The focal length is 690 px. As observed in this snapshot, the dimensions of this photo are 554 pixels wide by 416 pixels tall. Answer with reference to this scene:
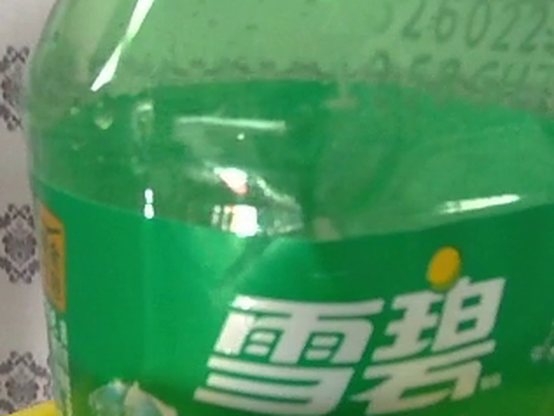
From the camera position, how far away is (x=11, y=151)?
1.926 feet

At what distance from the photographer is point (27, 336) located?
624mm

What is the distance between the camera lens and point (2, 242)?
60.6 centimetres

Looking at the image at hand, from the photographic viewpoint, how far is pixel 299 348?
1.92 inches

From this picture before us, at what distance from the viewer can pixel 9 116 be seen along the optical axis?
1.905 ft
